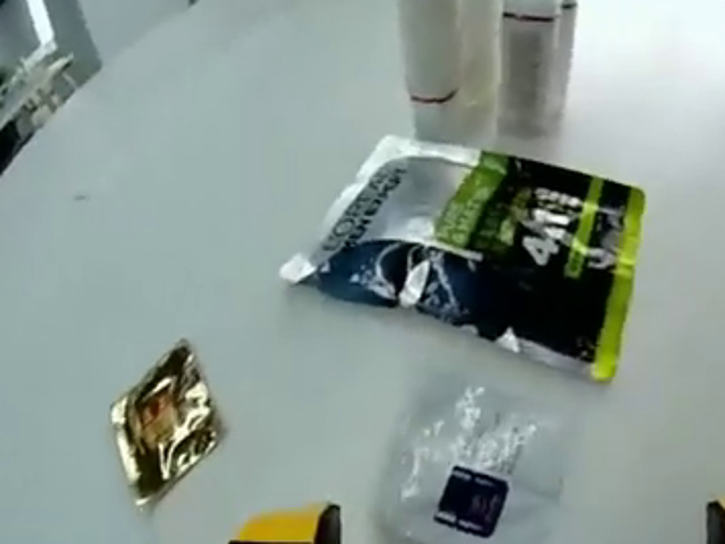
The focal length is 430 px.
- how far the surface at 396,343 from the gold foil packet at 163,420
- 123 millimeters
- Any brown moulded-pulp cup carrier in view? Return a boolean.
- False
